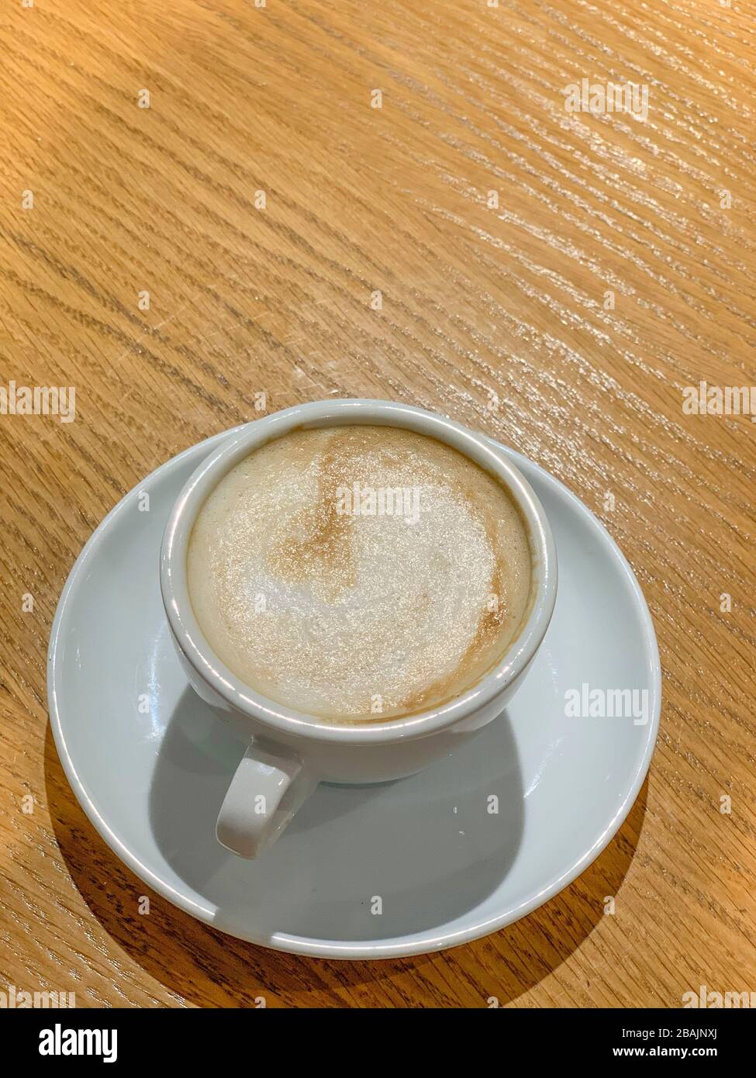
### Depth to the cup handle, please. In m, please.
Relative to the camera, the cup handle sits at a depth of 0.341 m.

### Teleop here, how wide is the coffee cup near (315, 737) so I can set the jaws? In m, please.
The breadth of the coffee cup near (315, 737) is about 0.086 m.

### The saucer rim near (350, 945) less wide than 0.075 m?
No

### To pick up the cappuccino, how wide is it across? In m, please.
The cappuccino measures 0.084 m across.

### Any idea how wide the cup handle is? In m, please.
In reality, the cup handle is 0.016 m wide.

